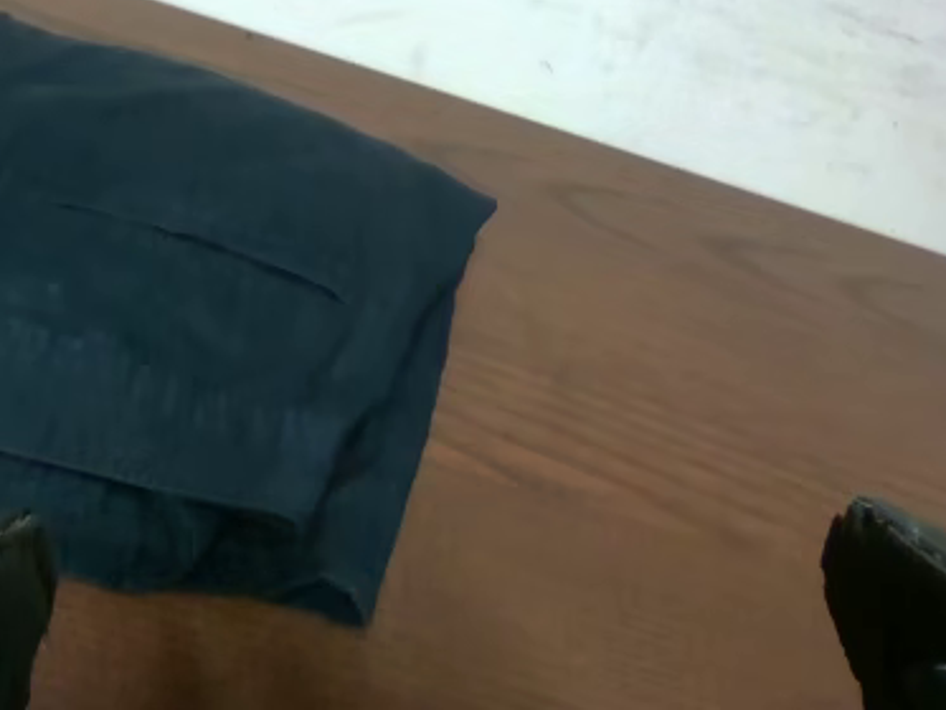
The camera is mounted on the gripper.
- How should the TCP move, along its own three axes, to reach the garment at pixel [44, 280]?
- 13.0cm left / 5.4cm down / 16.8cm forward.
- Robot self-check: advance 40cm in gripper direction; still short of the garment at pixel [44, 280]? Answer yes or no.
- No.
